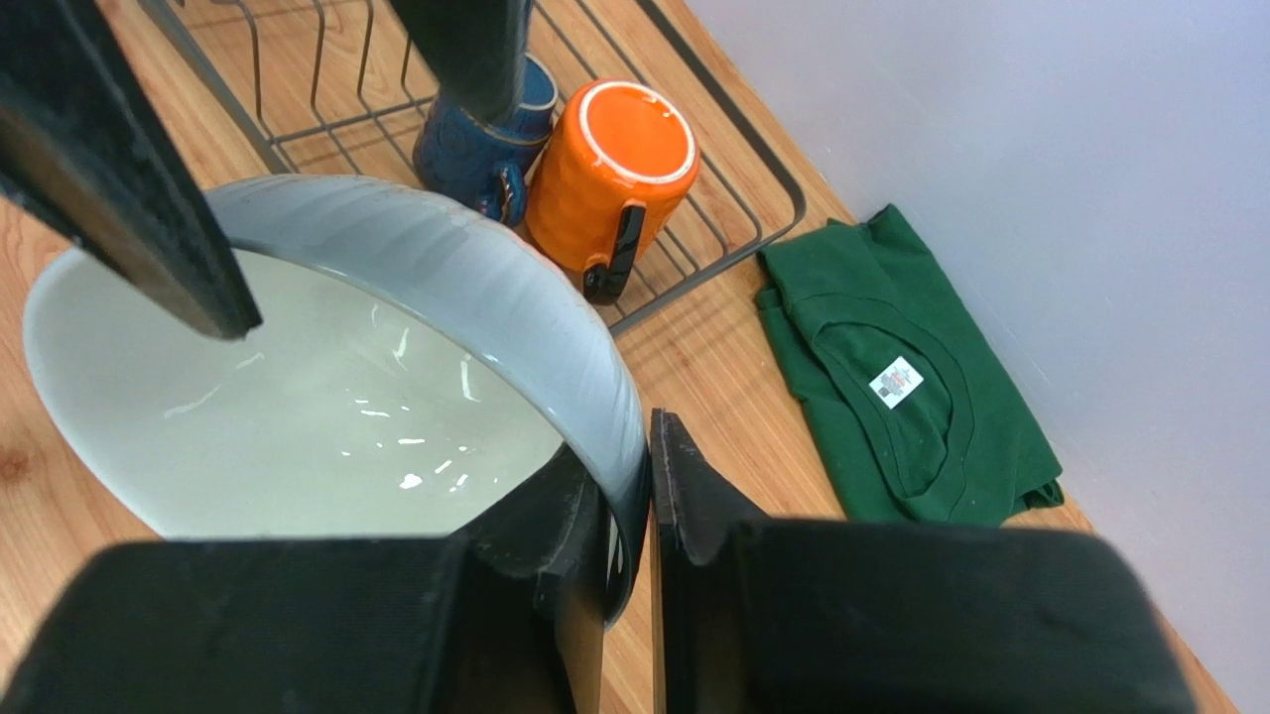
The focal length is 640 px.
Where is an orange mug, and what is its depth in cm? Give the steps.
Pixel: (619, 165)
Opposite edges: (548, 146), (664, 223)
Apparent size = √((664 - 548)² + (223 - 146)²) = 139 px
True size ≈ 7.8 cm
Depth = focal length · true size / apparent size = 640 · 7.8 / 139 = 35.9 cm
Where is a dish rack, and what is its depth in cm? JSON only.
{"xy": [311, 67], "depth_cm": 41.1}
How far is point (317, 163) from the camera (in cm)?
38.7
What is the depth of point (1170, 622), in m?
0.554
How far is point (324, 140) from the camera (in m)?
0.395
